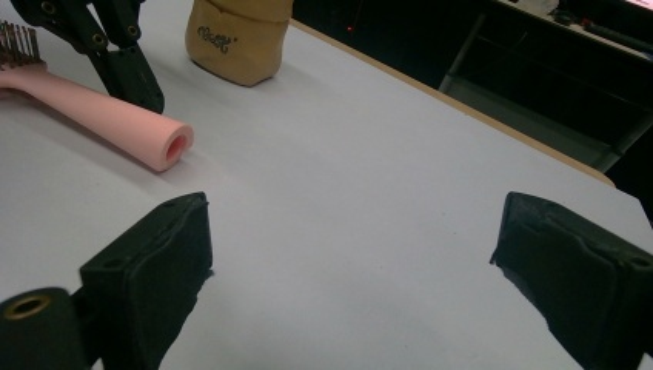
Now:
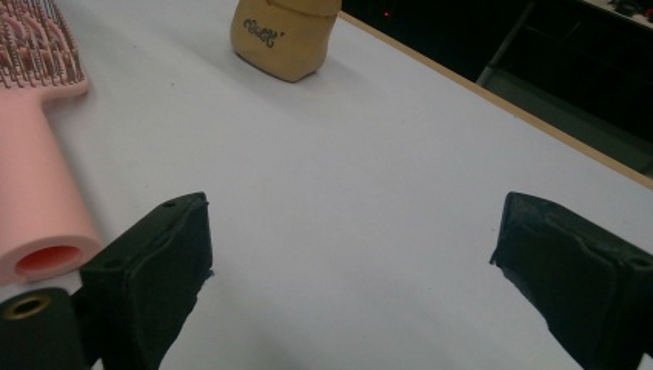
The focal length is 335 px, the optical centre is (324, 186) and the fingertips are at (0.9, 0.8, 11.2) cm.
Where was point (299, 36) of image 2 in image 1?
[252, 41]
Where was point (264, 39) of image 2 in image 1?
[218, 45]
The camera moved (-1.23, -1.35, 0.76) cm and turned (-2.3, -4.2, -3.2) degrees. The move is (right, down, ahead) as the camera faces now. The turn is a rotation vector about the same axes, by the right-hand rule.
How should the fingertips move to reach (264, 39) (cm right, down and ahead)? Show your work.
In image 1: (218, 45)
Lens distortion: small
Without the rotation = (218, 45) rotated by (2.3, 4.2, 3.2) degrees = (251, 27)
Parallax in x = 251 − 264 = -13 px
Pixels from centre = 251 − 324 = -73 px
Depth = (focal length × move right − pixels from centre × move ahead) ÷ parallax = (335 × (-1.23) − (-73) × 0.76) ÷ (-13) = (-412.05 − (-55.48)) ÷ (-13) = -356.57 ÷ (-13) = 27.4 cm
Right of the camera = (x − centre x) × depth ÷ focal length = (264 − 324) × 27.4 ÷ 335 = -4.9 cm
Down from the camera = (y − centre y) × depth ÷ focal length = (39 − 186) × 27.4 ÷ 335 = -12.0 cm
From the fingertips = (right, down, depth) − fingertips = (-4.9, -12.0, 27.4) − (0.9, 0.8, 11.2) = (-5.8, -12.8, 16.2) cm
Between the fingers? no
